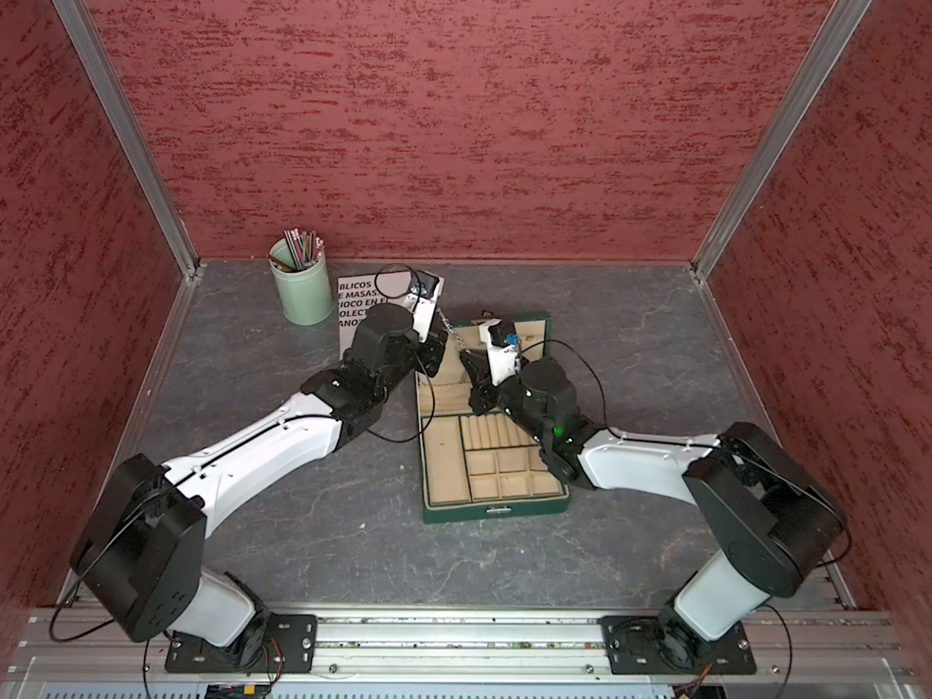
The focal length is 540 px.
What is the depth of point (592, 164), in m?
1.06
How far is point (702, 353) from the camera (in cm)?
108.6
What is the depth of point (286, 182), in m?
1.10
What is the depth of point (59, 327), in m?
0.83
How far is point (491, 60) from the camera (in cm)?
90.2
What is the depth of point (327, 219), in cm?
118.0
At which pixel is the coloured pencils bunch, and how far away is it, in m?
(303, 249), 1.063 m
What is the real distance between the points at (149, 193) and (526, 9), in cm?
79.1
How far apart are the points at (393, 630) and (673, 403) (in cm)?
63.7
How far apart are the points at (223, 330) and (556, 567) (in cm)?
77.2
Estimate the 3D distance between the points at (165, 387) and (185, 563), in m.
0.67
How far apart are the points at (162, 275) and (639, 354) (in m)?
1.02
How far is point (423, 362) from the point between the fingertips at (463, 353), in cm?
15.0
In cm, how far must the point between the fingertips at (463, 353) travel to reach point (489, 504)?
23.6
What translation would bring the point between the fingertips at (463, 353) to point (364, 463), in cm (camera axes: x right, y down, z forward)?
-16.9, 19.3, 4.4
